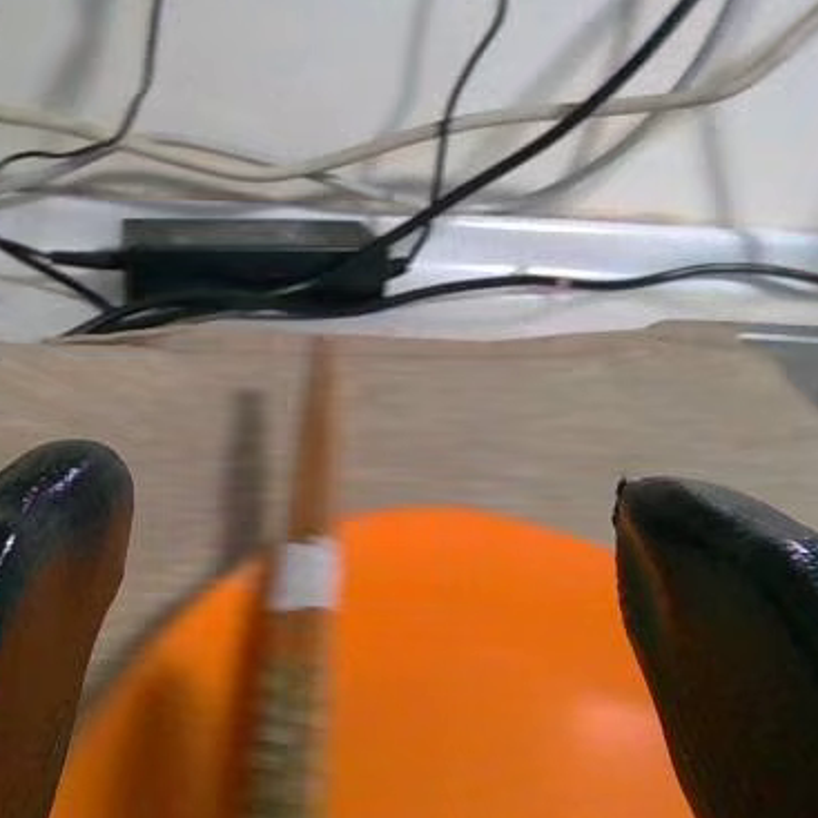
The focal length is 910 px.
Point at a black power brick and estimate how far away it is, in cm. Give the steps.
Location: (170, 257)
Edges: (114, 257), (391, 264)
Apparent size = sqrt((391 - 114)^2 + (264 - 257)^2) = 277 px
Real size ≈ 14.1 cm
Distance = focal length * real size / apparent size = 910 * 14.1 / 277 = 46.3 cm
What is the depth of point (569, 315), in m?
0.48
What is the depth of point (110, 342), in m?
0.37
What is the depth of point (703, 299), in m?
0.52
